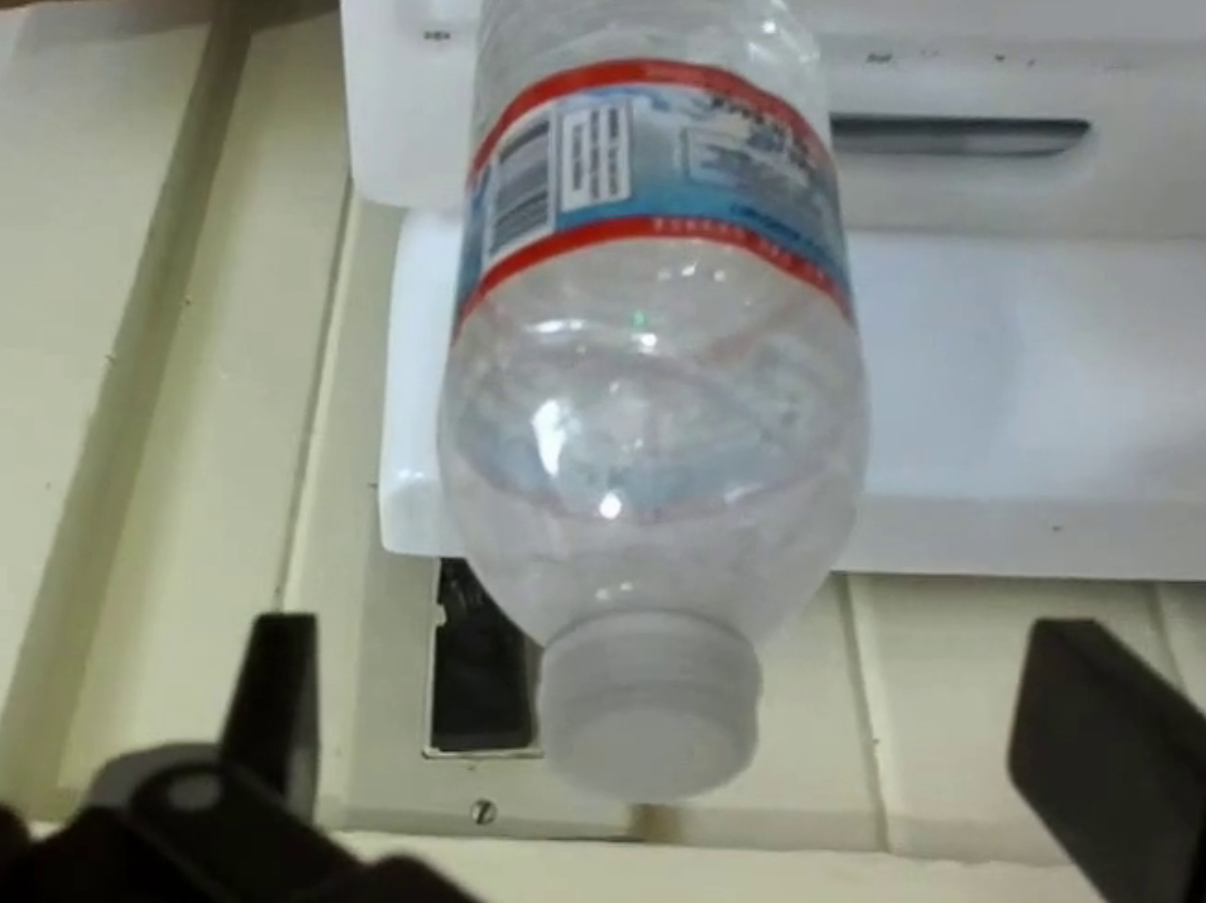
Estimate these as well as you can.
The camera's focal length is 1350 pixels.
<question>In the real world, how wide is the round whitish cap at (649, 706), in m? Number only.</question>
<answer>0.029</answer>
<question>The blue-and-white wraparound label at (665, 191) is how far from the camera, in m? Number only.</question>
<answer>0.187</answer>
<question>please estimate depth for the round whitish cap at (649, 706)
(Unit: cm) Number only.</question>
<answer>17.1</answer>
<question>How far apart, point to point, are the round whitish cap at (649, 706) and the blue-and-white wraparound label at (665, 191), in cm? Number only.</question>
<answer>7.1</answer>
